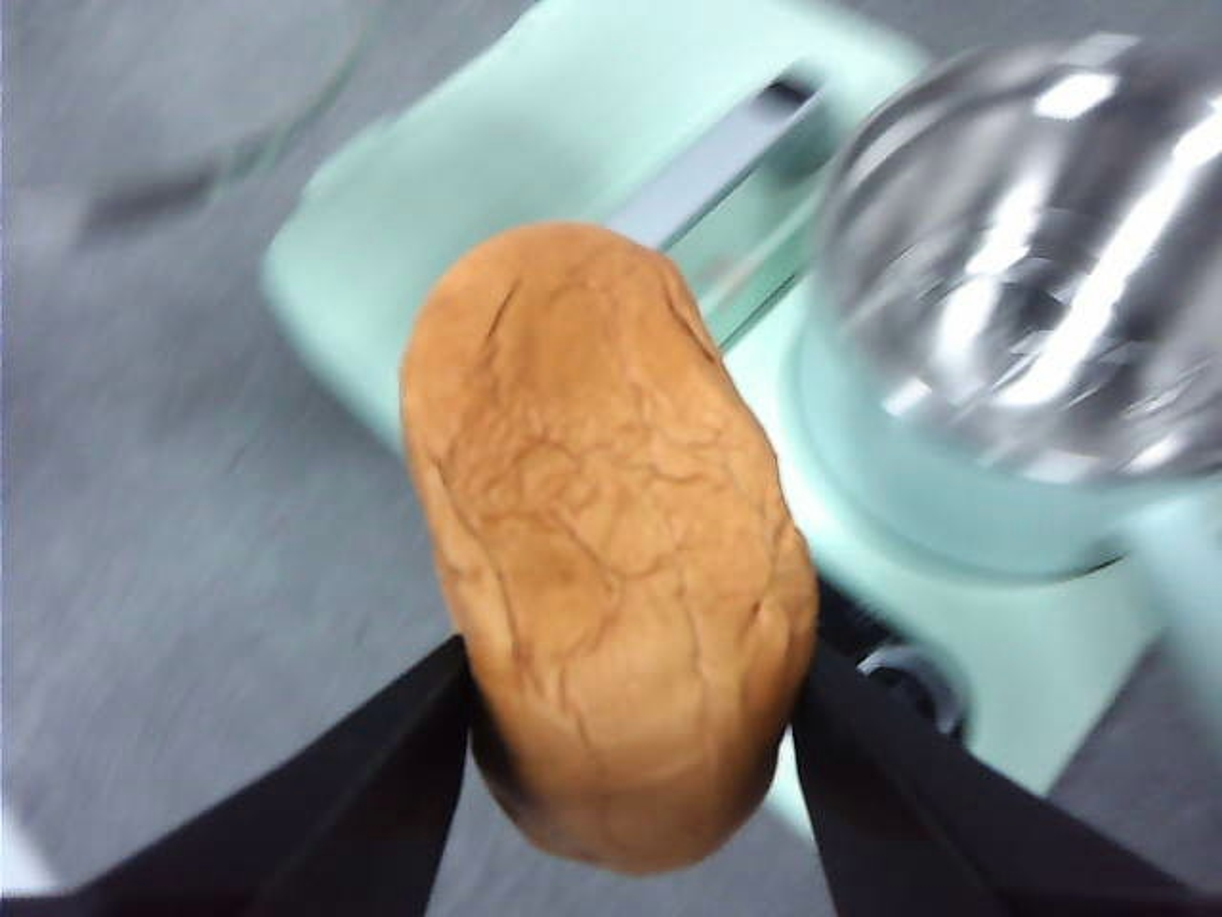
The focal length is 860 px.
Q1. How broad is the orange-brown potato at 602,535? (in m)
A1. 0.045

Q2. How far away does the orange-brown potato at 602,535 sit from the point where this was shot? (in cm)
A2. 10.5

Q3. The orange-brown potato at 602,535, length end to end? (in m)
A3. 0.087

